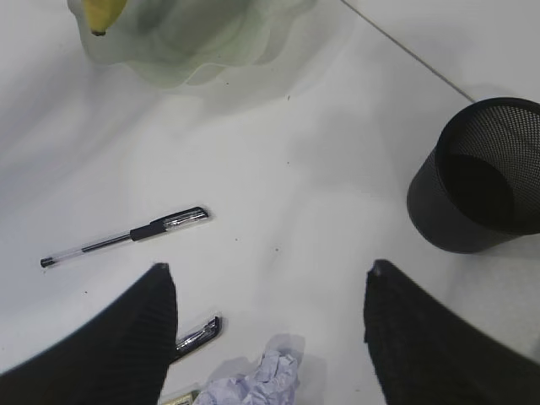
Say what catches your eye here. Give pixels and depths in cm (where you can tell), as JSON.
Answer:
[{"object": "black mesh pen holder", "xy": [481, 180]}, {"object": "greenish glass bowl", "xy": [203, 43]}, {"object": "white table", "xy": [304, 169], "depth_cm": 36.6}]

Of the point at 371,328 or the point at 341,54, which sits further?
the point at 341,54

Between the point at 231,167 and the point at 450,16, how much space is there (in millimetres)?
250

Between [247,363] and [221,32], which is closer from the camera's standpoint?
[247,363]

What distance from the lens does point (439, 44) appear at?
0.386m

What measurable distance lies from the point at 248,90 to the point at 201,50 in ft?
0.229

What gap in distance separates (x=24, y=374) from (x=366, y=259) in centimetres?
29.5

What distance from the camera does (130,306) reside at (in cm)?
9.1

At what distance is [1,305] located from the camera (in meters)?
0.368

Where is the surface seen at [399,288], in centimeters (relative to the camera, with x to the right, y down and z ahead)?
(3.0, 2.4, 9.7)

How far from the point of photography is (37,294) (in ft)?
1.202

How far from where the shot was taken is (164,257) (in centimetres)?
36.0

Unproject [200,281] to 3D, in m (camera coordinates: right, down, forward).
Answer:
(-0.060, 0.080, 0.349)

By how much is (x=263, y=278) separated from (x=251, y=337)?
47mm

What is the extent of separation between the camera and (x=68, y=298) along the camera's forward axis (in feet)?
1.184

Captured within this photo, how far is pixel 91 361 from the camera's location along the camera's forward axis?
0.071 meters

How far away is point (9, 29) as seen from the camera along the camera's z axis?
46.0 cm

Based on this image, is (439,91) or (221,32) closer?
(439,91)
